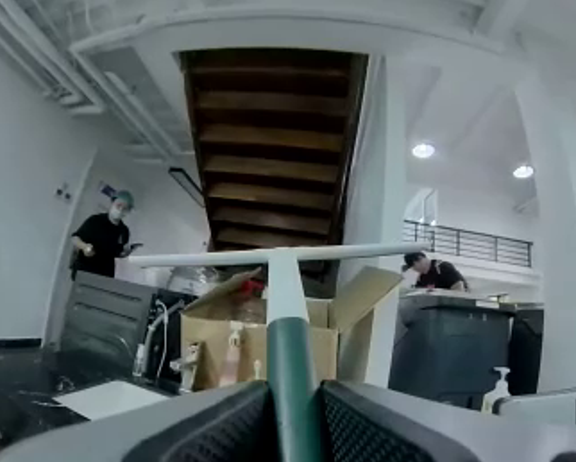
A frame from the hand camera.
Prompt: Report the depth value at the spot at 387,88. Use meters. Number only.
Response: 1.361

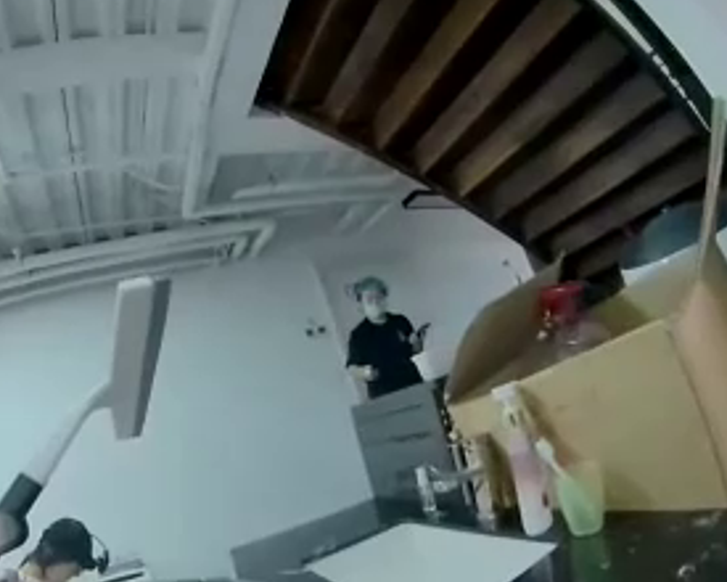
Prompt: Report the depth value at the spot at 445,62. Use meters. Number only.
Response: 1.858

